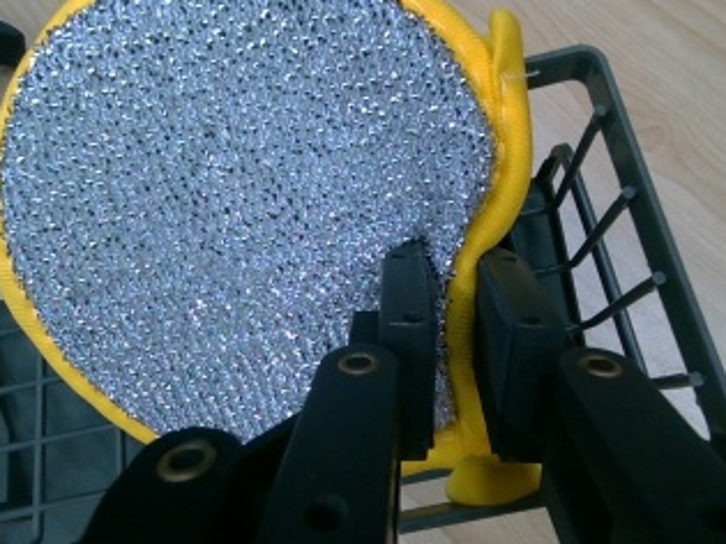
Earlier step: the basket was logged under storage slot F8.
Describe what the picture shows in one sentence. A dark gripper is closing on the edge of a round, silvery pad with yellow trim, above a dark basket on a wood-look surface.
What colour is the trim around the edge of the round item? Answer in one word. Yellow
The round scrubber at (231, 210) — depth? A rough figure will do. around 9 cm
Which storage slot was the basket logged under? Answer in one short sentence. The basket was logged under storage slot F8.
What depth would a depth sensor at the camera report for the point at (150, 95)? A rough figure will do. around 9 cm
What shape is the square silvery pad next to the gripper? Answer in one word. Round
